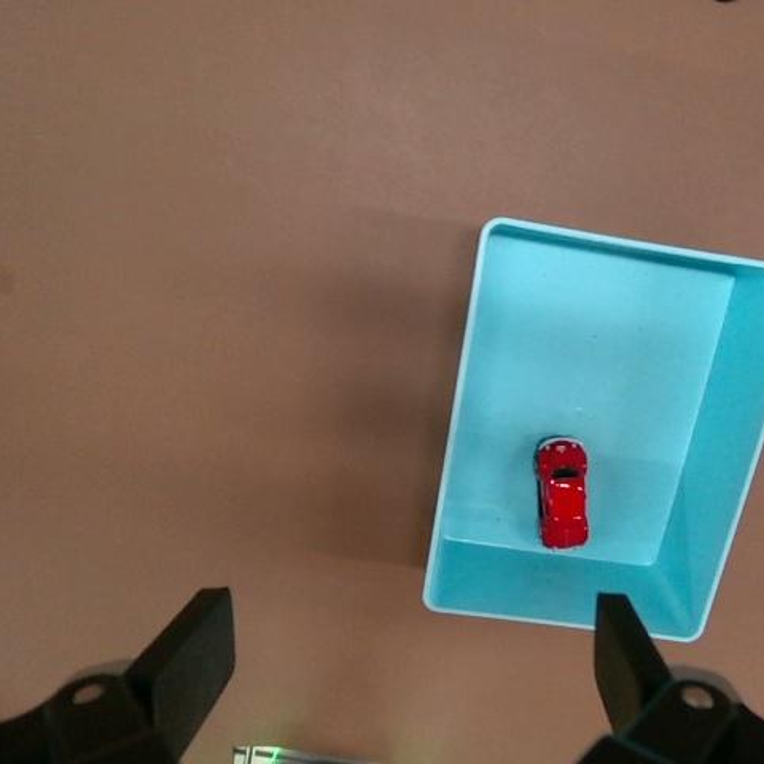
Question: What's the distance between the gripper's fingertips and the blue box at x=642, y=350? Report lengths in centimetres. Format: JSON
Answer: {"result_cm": 43.5}

